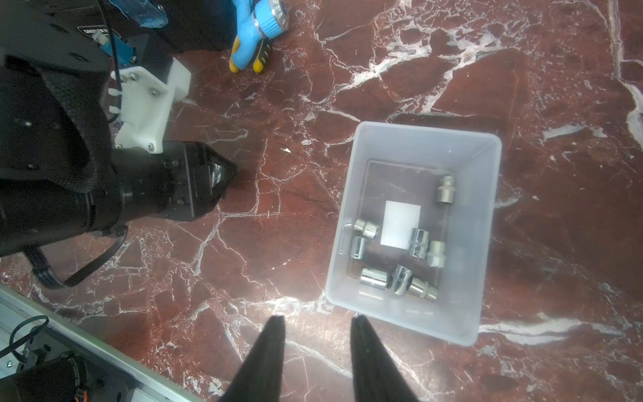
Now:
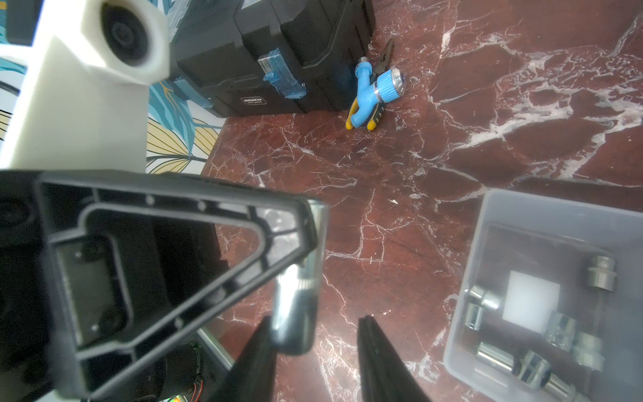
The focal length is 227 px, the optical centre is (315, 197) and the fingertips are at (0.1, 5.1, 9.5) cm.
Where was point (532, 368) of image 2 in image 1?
[400, 279]
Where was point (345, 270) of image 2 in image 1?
[243, 230]
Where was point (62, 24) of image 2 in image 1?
out of view
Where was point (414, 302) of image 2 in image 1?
[310, 247]
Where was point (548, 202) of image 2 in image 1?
[407, 130]
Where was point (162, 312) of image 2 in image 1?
out of view
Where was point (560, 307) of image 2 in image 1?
[420, 224]
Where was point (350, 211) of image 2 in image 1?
[243, 166]
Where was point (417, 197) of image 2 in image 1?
[308, 143]
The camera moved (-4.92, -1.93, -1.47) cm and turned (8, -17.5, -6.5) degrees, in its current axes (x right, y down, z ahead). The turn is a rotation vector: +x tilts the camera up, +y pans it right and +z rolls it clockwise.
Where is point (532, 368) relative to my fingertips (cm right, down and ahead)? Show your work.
In image 1: (400, 279)
Lens distortion: small
With the camera's turn undone = (400, 279) rotated by (-8, 17.5, 6.5) degrees = (488, 354)
Disparity in x = 488 − 532 = -44 px
Pixels from centre = 488 − 315 = 173 px
Depth = (focal length × move right − pixels from centre × move ahead) ÷ disparity = (227 × (-4.92) − 173 × (-1.47)) ÷ (-44) = (-1116.84 − (-254.31)) ÷ (-44) = -862.53 ÷ (-44) = 19.6 cm
Right of the camera ≈ 18.9 cm
Down from the camera ≈ 13.8 cm
Offset = (right, down, depth) − fingertips = (18.9, 13.8, 19.6) − (0.1, 5.1, 9.5) = (18.8, 8.7, 10.1) cm
Is that point where the fingertips would close? no
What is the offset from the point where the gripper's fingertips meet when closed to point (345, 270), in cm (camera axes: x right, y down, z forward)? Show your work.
In image 1: (243, 230)
Lens distortion: small
With the camera's turn undone = (243, 230) rotated by (-8, 17.5, 6.5) degrees = (309, 256)
Disparity in x = 309 − 345 = -36 px
Pixels from centre = 309 − 315 = -6 px
Depth = (focal length × move right − pixels from centre × move ahead) ÷ disparity = (227 × (-4.92) − (-6) × (-1.47)) ÷ (-36) = (-1116.84 − 8.82) ÷ (-36) = -1125.66 ÷ (-36) = 31.3 cm
Right of the camera ≈ 4.1 cm
Down from the camera ≈ 9.4 cm
Offset = (right, down, depth) − fingertips = (4.1, 9.4, 31.3) − (0.1, 5.1, 9.5) = (4.0, 4.3, 21.8) cm
Is that point where the fingertips would close? no
